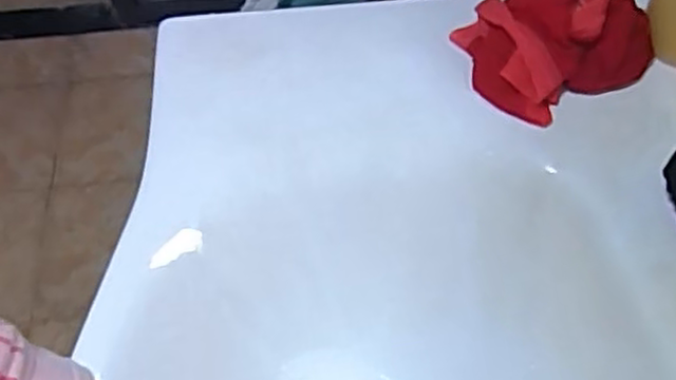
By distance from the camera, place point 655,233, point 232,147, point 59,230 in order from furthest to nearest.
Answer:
1. point 59,230
2. point 232,147
3. point 655,233

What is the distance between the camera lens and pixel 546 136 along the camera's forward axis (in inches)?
20.74

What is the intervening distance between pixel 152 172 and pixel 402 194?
0.562 feet

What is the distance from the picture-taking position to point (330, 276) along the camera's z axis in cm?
51.7

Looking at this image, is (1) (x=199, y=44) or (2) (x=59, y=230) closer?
(1) (x=199, y=44)

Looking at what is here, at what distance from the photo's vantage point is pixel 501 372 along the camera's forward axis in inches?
19.97

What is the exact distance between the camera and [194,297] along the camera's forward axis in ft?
1.630

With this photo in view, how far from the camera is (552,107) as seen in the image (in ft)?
1.761

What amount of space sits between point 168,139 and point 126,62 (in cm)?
135.9

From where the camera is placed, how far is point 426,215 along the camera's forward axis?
52.4cm

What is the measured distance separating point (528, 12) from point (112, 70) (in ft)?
4.709

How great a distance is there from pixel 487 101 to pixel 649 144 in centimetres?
11.2

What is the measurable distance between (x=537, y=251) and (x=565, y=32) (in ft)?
0.497

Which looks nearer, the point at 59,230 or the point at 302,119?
the point at 302,119

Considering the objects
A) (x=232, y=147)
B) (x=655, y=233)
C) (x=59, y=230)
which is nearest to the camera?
(x=655, y=233)

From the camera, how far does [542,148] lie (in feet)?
1.717

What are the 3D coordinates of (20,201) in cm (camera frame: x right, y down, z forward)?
(-66.8, 2.4, 160.1)

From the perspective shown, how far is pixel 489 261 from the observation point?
0.514 metres

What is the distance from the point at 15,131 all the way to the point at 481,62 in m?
1.450

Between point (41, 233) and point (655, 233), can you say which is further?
point (41, 233)

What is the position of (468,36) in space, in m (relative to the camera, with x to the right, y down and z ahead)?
(0.097, -0.114, 0.564)

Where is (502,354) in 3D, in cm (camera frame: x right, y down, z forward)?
(11.0, 11.1, 50.8)

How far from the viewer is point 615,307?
1.579 feet
